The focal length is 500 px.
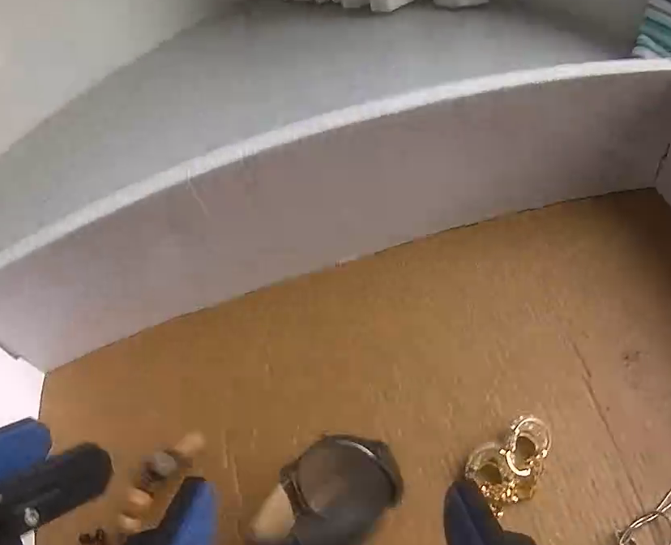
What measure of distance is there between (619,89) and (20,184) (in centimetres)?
61.9

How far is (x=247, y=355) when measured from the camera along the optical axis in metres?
0.272

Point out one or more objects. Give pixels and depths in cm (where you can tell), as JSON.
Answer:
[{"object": "dark wristwatch", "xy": [328, 508], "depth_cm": 17.8}, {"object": "gold chain", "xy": [510, 463]}]

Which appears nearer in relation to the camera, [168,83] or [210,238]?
[210,238]

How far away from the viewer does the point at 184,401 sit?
0.856 ft

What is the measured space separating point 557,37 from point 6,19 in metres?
0.713

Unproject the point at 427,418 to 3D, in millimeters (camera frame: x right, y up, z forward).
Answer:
(44, -69, 227)

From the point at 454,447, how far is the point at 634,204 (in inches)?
8.16

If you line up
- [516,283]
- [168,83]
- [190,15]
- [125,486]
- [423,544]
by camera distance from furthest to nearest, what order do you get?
[190,15] → [168,83] → [516,283] → [125,486] → [423,544]

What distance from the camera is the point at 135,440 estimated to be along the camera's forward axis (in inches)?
9.86

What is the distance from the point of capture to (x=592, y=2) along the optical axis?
0.460 meters

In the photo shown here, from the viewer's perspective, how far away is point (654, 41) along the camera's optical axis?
1.304 feet

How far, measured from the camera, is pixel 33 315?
0.848 ft

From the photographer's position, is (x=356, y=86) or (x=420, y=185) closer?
(x=420, y=185)

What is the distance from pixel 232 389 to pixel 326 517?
104 mm

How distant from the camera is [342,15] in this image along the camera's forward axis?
607 mm

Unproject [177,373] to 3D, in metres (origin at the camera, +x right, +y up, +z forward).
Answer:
(-0.092, -0.057, 0.274)

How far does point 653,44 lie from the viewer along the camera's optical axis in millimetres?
396
